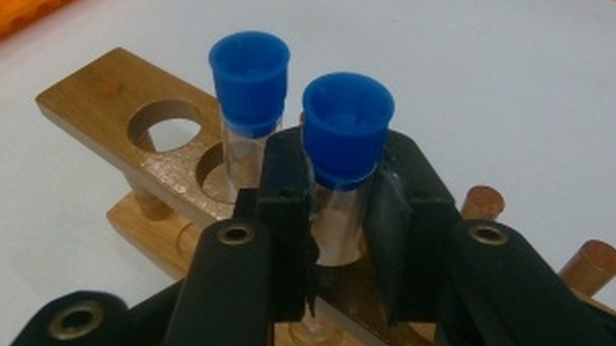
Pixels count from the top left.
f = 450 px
Query: What width must the gripper clear to close on the blue cap near (248, 56) (cm)?
Result: Roughly 1.2 cm.
Query: What depth would a depth sensor at the camera report for the blue cap near (248, 56) (cm)?
Result: Roughly 7.9 cm.
Query: Work out how long the blue cap near (248, 56) is. (Unit: cm)
Result: Roughly 1.9 cm.
